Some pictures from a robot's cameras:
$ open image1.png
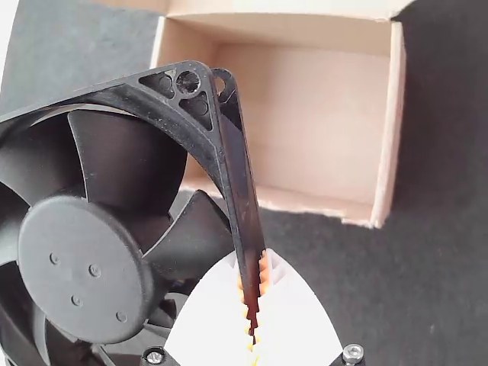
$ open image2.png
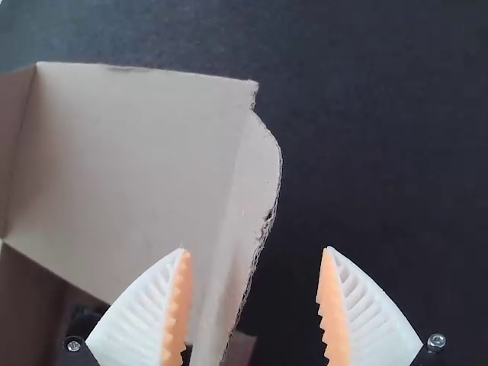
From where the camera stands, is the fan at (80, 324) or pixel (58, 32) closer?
the fan at (80, 324)
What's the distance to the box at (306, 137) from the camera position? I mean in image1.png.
339 mm
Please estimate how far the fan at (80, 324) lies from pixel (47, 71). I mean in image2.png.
185 mm
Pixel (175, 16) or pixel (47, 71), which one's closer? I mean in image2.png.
pixel (47, 71)
